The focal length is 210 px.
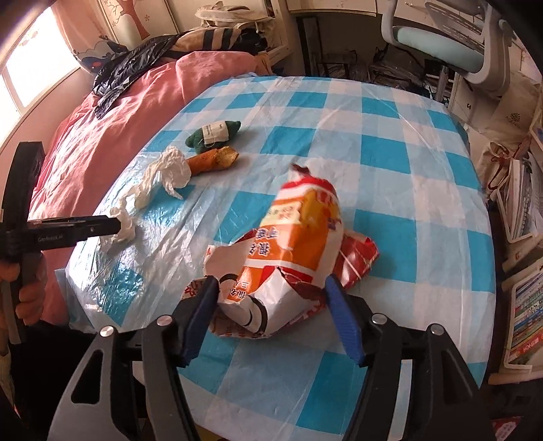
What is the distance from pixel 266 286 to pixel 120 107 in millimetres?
620

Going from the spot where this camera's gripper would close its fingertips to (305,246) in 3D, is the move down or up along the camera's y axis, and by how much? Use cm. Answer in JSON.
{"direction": "up", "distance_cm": 2.7}

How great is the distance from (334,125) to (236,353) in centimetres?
25.6

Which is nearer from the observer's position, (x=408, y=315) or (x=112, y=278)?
(x=408, y=315)

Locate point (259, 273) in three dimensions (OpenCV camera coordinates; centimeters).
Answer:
(-0.7, 2.4, 11.0)

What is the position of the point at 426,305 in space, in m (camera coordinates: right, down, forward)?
(0.108, 0.054, 0.108)

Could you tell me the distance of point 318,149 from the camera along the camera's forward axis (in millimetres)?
209

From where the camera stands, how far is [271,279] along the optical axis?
0.105 metres

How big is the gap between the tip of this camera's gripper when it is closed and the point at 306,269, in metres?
0.032

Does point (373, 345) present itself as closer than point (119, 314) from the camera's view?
Yes

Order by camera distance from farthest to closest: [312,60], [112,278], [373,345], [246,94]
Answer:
1. [312,60]
2. [246,94]
3. [112,278]
4. [373,345]

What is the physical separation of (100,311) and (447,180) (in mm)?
384

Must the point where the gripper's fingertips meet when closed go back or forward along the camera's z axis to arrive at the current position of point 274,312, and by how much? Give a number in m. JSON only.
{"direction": "back", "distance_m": 0.029}

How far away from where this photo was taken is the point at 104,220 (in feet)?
0.527

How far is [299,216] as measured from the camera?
0.367ft

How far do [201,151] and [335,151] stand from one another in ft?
0.499

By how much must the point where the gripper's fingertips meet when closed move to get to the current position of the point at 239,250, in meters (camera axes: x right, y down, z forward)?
(-0.022, -0.022, 0.006)

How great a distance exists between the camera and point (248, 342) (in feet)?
0.405

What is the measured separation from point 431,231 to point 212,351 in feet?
0.627

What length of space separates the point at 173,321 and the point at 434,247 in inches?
7.01

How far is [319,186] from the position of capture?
12.0cm

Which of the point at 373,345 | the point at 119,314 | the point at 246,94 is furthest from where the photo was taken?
the point at 246,94

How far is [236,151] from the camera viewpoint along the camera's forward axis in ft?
0.767

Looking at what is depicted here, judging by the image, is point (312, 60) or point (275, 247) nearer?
point (275, 247)

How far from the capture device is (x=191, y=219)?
191mm

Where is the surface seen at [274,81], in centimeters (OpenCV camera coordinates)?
(0.5, -28.2, 33.1)

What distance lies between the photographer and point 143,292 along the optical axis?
0.515 ft
